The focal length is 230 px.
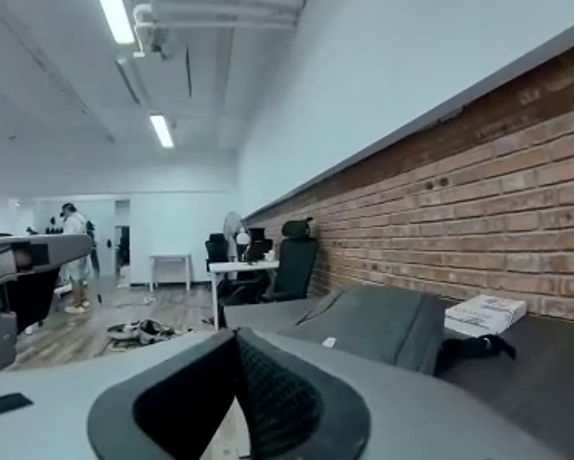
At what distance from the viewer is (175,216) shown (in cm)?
439.2

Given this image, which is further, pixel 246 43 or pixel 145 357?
pixel 246 43

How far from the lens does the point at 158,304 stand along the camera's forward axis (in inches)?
122.26

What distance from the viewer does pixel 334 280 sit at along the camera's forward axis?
165.0cm

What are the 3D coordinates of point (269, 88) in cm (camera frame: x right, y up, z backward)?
(-15.1, 158.1, -236.8)

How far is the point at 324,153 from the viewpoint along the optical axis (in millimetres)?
1424

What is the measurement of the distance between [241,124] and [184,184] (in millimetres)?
1749

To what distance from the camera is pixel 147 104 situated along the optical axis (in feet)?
7.778

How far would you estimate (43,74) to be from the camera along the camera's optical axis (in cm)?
164.2

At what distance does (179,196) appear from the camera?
14.496 ft

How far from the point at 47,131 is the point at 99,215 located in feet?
7.404

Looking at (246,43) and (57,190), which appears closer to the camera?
(246,43)

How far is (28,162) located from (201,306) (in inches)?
193.21

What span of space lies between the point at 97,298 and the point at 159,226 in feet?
6.127

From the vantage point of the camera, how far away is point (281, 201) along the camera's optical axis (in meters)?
2.633

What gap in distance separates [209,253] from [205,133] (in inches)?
93.54

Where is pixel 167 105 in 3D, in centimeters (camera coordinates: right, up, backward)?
(-151.7, 164.3, -254.9)

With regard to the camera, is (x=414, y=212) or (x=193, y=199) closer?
(x=414, y=212)

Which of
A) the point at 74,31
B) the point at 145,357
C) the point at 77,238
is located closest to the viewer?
the point at 145,357

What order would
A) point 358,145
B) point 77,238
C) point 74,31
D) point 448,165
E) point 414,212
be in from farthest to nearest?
point 74,31 → point 358,145 → point 414,212 → point 448,165 → point 77,238

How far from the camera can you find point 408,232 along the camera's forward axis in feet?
3.386

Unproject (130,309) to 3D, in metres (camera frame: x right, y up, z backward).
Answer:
(-2.171, -1.179, -2.772)

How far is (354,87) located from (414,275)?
3.036ft
